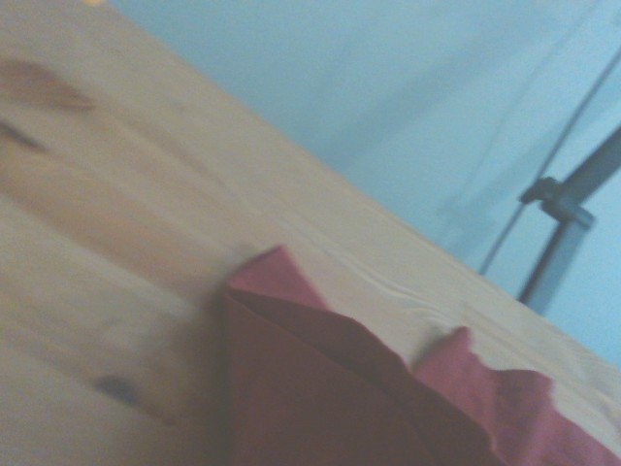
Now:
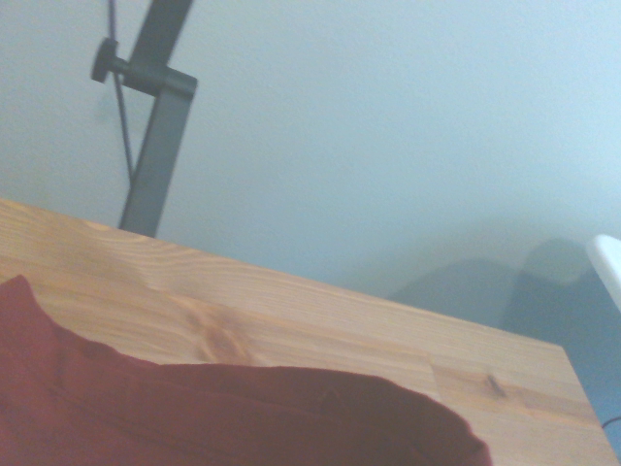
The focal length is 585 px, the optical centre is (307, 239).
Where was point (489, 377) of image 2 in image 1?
out of view
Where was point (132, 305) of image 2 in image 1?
[562, 383]
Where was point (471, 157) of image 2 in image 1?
out of view
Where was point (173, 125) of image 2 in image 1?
[571, 247]
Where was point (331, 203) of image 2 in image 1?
[569, 310]
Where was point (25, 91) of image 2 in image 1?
[359, 172]
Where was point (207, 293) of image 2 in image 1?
[595, 385]
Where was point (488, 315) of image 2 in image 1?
out of view
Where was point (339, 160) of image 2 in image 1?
[592, 276]
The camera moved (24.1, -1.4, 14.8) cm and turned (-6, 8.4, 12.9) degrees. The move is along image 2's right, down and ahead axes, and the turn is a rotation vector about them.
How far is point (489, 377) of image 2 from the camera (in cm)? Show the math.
In image 1: out of view, so can't triangulate
Estimated depth ≈ 47.6 cm
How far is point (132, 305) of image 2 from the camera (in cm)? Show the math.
In image 1: (562, 383)
Lens distortion: small
Corrected for the turn = (562, 383) rotated by (6, -8.4, -12.9) degrees = (480, 267)
Shift in x = 480 - 132 = 348 px
Pixels from centre = 480 - 307 = 173 px
Depth = (focal length * move right - pixels from centre * move ahead) / shift = (585 * 24.1 - 173 * 14.8) / 348 = (14098.5 - 2560.4) / 348 = 11538.1 / 348 = 33.2 cm
